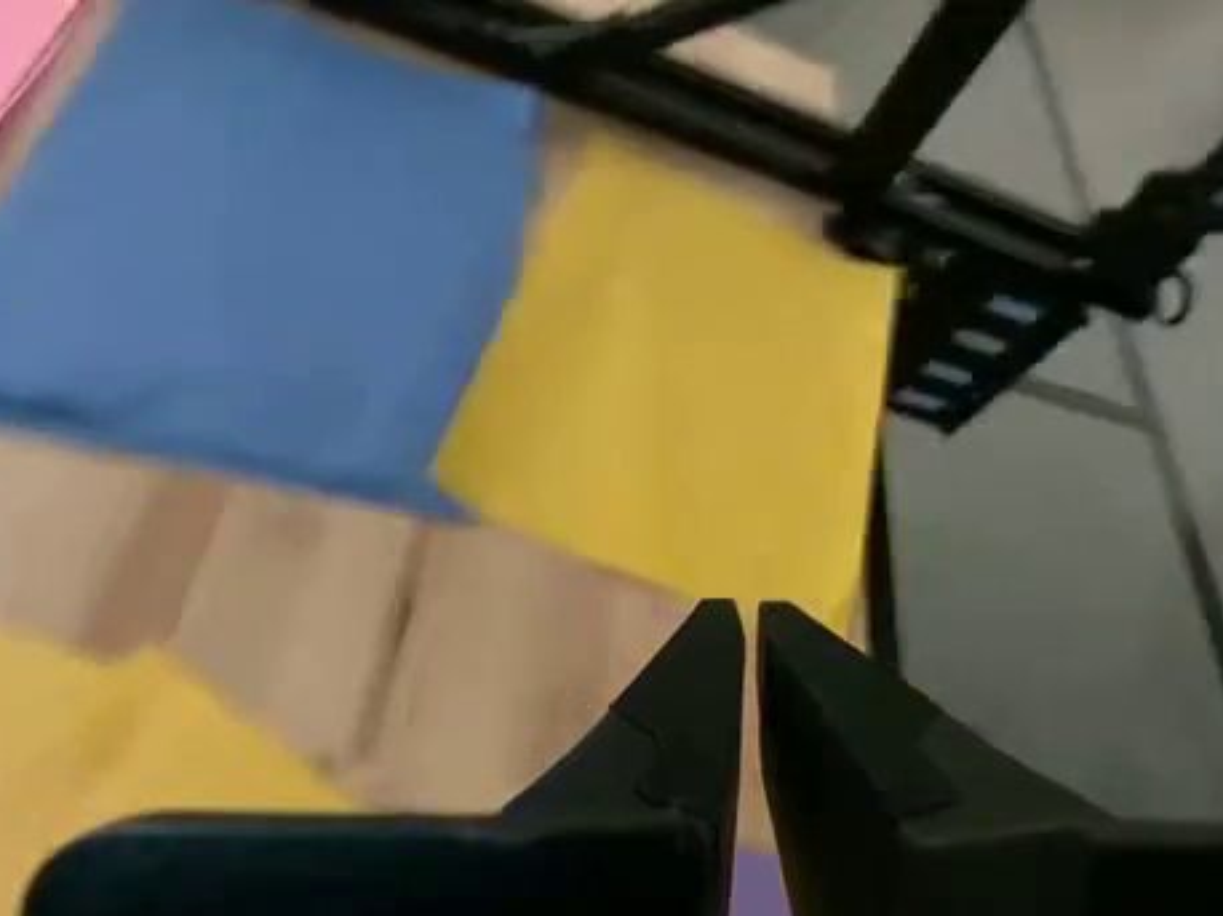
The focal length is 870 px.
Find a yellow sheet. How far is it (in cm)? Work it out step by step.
Location: (660, 439)
Edge pixels: (508, 311), (870, 464)
Size in the image = sqrt((870 - 508)^2 + (464 - 311)^2) = 393 px
Real size: about 23.0 cm
Depth = focal length * real size / size in the image = 870 * 23.0 / 393 = 50.9 cm
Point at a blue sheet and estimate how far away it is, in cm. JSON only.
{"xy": [220, 292], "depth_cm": 42.0}
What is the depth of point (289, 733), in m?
0.336
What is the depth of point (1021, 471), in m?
1.809
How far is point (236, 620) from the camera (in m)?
0.349
